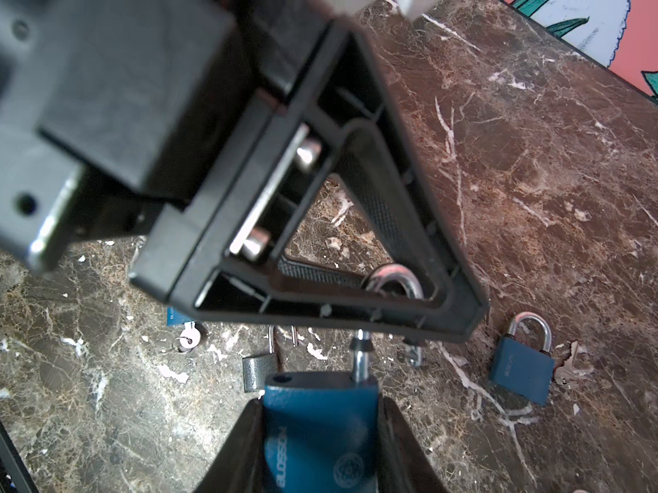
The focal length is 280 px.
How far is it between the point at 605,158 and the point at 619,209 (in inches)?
2.23

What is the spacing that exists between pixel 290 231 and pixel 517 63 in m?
0.42

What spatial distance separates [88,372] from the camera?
0.25m

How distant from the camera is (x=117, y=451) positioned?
0.23 meters

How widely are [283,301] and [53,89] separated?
0.05m

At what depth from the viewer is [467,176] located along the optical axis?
310 millimetres

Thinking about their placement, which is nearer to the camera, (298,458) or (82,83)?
(82,83)

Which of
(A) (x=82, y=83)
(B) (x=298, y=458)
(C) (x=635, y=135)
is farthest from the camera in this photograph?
(C) (x=635, y=135)

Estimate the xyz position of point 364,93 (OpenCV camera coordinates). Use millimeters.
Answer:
(7, -30, 59)

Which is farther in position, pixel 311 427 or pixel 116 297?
pixel 116 297

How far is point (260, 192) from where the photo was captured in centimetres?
5.3

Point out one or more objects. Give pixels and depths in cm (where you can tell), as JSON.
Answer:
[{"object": "blue padlock", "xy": [318, 430], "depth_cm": 8.2}, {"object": "ring", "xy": [185, 339]}]

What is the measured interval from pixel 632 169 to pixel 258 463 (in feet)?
1.45

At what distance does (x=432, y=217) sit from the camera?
0.07 metres

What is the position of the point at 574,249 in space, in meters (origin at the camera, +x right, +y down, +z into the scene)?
(0.246, 0.003, 0.290)

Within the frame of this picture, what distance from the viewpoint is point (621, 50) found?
0.36 meters

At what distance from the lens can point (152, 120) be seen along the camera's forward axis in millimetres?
38

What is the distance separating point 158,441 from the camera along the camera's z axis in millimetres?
233
